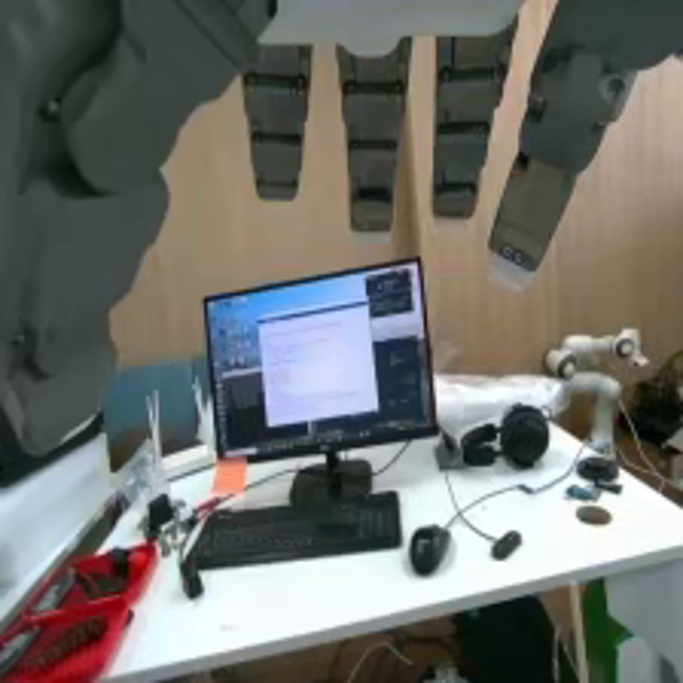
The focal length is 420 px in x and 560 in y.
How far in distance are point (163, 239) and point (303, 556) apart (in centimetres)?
228.5

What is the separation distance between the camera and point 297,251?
272.1 cm

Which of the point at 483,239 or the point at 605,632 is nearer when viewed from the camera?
the point at 605,632

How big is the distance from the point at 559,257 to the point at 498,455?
6.771 feet

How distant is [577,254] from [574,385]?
2.284ft

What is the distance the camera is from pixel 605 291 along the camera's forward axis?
109.66 inches

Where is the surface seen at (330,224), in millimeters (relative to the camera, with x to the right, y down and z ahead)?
(-99, -568, 2719)

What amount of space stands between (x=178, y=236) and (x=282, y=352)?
6.400ft

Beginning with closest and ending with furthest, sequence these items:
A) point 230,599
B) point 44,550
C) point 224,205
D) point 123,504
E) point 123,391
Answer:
point 230,599 < point 44,550 < point 123,504 < point 123,391 < point 224,205

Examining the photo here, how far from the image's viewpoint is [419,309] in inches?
39.35

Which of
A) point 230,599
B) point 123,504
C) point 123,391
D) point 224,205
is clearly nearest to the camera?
point 230,599

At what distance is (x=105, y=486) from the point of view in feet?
3.98

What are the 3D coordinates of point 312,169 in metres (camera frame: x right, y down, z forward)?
(-0.216, -0.828, 2.684)

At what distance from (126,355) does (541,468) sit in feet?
8.35

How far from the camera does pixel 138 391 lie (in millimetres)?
2411

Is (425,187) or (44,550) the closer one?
(44,550)

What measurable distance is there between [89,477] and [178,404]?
4.249 ft

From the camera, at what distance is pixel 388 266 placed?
39.62 inches

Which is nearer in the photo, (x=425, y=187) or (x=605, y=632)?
(x=605, y=632)

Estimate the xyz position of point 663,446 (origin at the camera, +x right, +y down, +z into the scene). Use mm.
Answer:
(1904, 482, 2486)

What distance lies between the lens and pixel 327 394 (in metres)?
1.01

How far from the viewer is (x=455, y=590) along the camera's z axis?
27.00 inches

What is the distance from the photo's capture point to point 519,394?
110.7 cm
